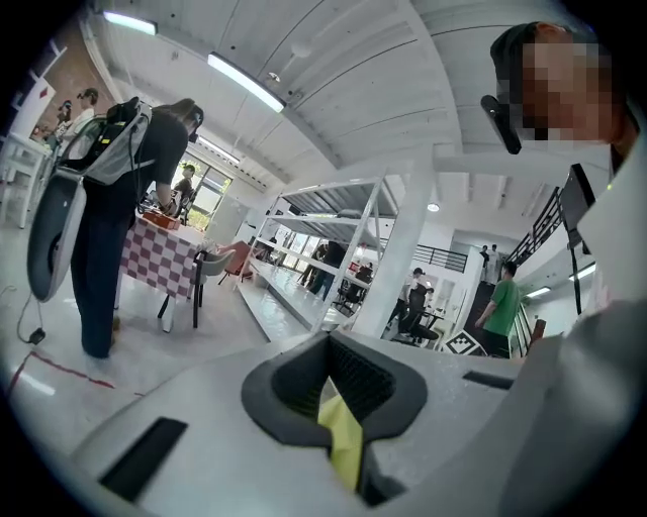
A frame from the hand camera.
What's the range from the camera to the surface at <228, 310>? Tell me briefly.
The camera sees the surface at <228, 310> at a depth of 1.77 m.
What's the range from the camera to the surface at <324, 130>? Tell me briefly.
The camera sees the surface at <324, 130> at a depth of 2.03 m.
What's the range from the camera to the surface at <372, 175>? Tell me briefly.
The camera sees the surface at <372, 175> at a depth of 2.06 m.
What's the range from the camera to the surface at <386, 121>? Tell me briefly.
The camera sees the surface at <386, 121> at a depth of 1.47 m.
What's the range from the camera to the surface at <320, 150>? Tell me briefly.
The camera sees the surface at <320, 150> at a depth of 2.28 m.
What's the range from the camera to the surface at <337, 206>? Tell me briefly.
The camera sees the surface at <337, 206> at a depth of 2.10 m.
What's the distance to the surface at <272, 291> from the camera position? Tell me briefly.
Looking through the camera, the surface at <272, 291> is about 2.77 m away.
